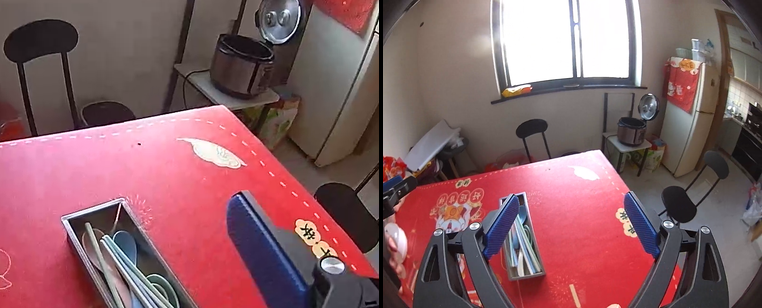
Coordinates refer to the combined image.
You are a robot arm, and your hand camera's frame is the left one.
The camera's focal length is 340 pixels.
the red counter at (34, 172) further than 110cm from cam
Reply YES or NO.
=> NO.
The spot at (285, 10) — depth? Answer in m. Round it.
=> 1.47
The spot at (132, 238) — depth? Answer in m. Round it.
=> 0.47
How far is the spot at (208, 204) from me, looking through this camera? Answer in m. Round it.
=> 0.58
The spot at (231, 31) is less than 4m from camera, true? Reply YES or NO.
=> YES.
